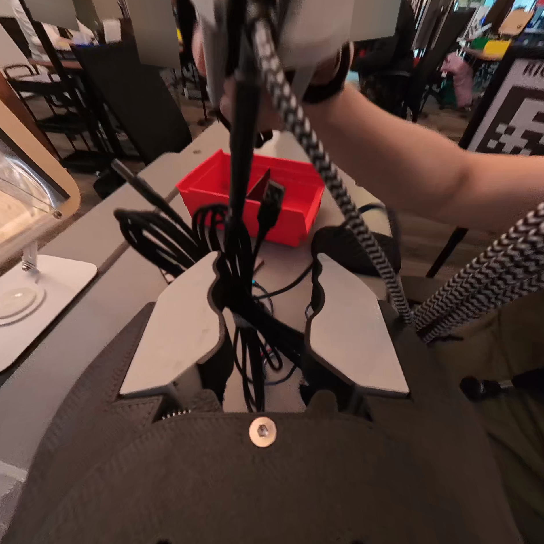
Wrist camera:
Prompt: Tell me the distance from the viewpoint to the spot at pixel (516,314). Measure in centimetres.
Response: Estimated at 34 cm.

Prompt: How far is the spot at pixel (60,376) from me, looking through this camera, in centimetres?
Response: About 33 cm.

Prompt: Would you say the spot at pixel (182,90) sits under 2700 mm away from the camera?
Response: No.

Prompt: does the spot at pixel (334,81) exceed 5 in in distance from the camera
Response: Yes.

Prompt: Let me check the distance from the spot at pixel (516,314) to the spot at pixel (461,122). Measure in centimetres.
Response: approx 434 cm

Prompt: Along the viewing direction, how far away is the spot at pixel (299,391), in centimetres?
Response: 32 cm, roughly.

